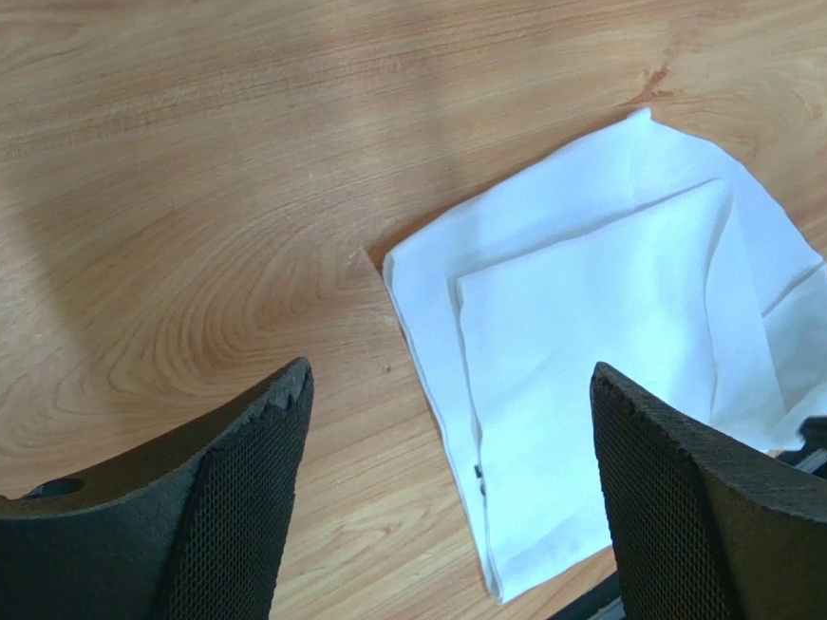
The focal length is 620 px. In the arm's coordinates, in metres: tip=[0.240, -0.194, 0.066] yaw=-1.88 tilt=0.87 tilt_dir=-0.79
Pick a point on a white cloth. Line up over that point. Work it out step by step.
White cloth: pixel (628, 258)
Spot straight below the gripper: (364, 336)
Error right in the picture ≈ 0.114 m
Error up in the picture ≈ 0.023 m
Picture right, in the arm's axes = (cos(yaw), sin(yaw)) = (cos(-1.88), sin(-1.88)) = (-0.304, -0.953)
Picture up, in the arm's axes = (-sin(yaw), cos(yaw)) = (0.953, -0.304)
Move = error right × picture right + error up × picture up = 0.114 × (-0.304, -0.953) + 0.023 × (0.953, -0.304) = (-0.013, -0.116) m
New position = tip + move = (0.240, -0.194) + (-0.013, -0.116) = (0.227, -0.310) m
Distance to move = √((-0.013)² + (-0.116)²) = 0.117 m
Lined up already (within 0.02 m)? 0.117 ≥ 0.02, so no
